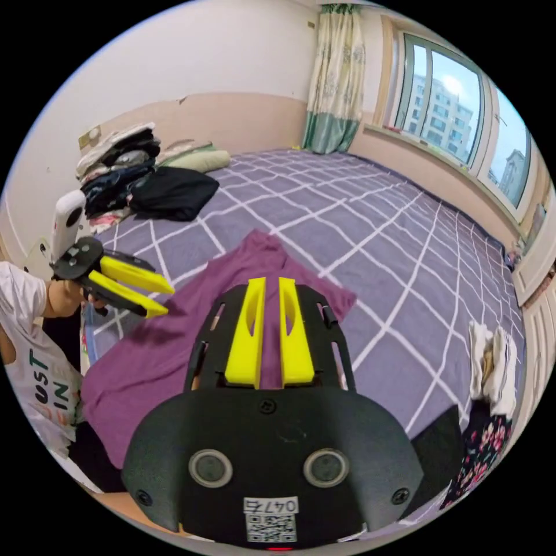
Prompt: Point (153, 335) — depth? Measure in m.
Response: It's about 0.248 m away.

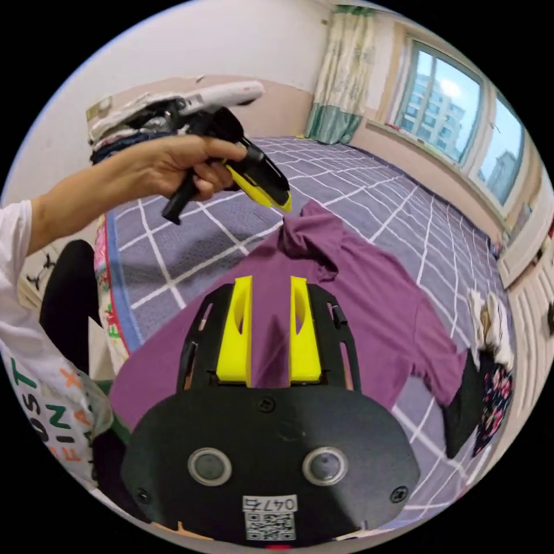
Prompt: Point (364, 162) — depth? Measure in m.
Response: It's about 1.020 m away.

